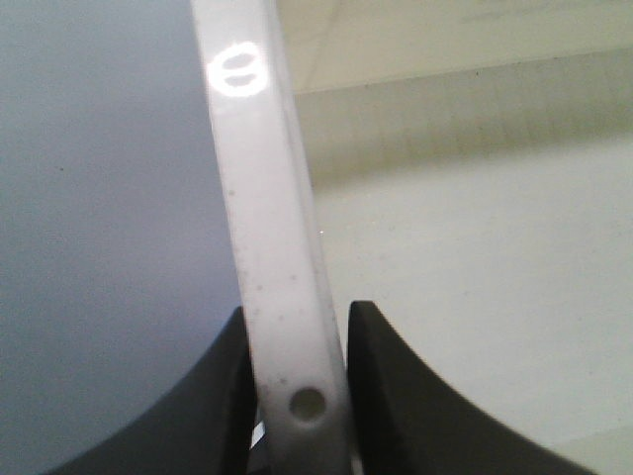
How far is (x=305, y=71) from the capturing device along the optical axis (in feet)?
0.902

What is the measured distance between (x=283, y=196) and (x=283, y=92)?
0.069ft

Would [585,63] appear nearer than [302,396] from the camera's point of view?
No

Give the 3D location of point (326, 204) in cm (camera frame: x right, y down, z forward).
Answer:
(1.5, -0.7, 32.1)

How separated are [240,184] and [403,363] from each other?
44mm

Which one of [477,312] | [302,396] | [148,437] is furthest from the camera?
[477,312]

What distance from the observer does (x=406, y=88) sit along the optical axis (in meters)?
0.323

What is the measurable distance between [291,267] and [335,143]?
0.238 m

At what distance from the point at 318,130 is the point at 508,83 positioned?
136mm

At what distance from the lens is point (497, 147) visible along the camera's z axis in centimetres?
32.0

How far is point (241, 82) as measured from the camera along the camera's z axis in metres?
0.095

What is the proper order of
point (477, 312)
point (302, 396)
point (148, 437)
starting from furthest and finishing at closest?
1. point (477, 312)
2. point (302, 396)
3. point (148, 437)

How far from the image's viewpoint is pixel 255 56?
0.095 m

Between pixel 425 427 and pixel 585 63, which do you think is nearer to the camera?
pixel 425 427

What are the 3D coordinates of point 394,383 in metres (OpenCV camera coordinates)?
(0.014, 0.027, 0.078)

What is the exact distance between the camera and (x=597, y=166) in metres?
0.333

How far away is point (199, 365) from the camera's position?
8.8 centimetres

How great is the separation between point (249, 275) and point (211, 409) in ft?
0.083

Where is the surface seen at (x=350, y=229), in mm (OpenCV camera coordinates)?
(30, 9, 315)

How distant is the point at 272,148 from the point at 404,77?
0.791ft

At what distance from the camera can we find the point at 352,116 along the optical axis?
12.69 inches

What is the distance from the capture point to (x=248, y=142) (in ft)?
0.309

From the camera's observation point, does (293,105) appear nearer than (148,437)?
No
